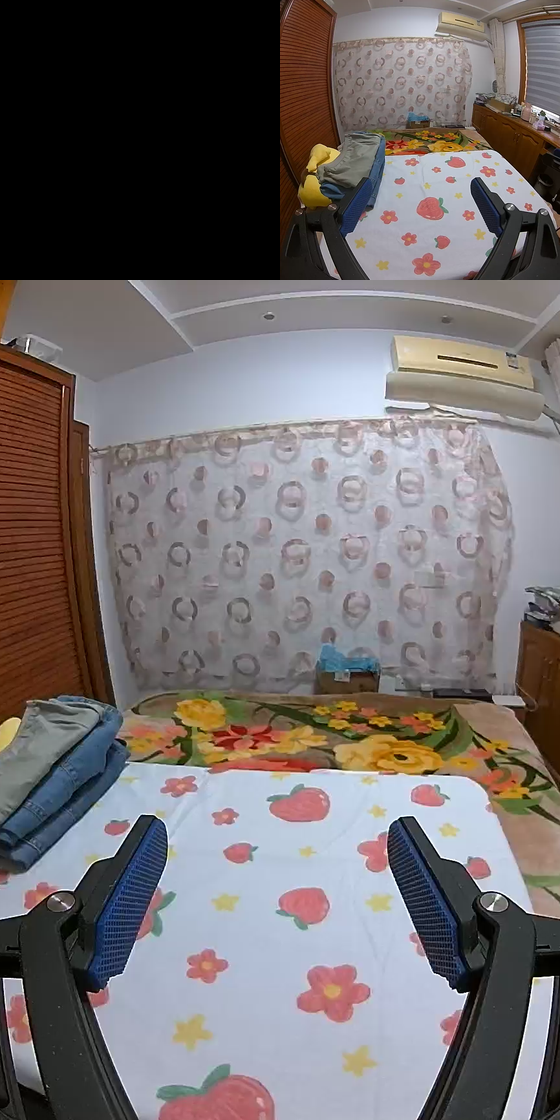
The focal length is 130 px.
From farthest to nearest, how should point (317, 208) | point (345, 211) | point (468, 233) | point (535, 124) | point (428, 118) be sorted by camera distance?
1. point (428, 118)
2. point (535, 124)
3. point (317, 208)
4. point (468, 233)
5. point (345, 211)

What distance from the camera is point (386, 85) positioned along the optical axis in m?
1.897

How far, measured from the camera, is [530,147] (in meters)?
1.116

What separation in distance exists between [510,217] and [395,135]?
135.0cm

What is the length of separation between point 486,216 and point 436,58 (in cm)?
222.2

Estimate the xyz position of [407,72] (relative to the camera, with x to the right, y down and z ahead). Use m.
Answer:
(-0.190, -1.028, 1.876)

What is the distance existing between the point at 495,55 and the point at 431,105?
1474 millimetres

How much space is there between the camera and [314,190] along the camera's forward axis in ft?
1.298

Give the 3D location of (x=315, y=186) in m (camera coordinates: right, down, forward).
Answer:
(-0.431, 0.187, 0.407)

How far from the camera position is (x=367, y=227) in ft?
0.816

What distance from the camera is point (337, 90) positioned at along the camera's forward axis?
1740mm

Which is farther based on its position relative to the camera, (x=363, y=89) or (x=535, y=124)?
(x=363, y=89)

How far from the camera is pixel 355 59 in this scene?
5.298 feet

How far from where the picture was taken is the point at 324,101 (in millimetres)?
877

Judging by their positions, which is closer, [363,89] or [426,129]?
[426,129]

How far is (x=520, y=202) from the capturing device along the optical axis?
29.7 centimetres

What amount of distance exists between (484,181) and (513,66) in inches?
84.62

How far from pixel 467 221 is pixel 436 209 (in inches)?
3.46

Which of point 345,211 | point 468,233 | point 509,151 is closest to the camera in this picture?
point 345,211

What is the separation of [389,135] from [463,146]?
0.742 m

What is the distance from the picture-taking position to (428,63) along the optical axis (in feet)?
6.107

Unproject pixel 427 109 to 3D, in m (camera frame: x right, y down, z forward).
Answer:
(0.130, -0.506, 2.152)
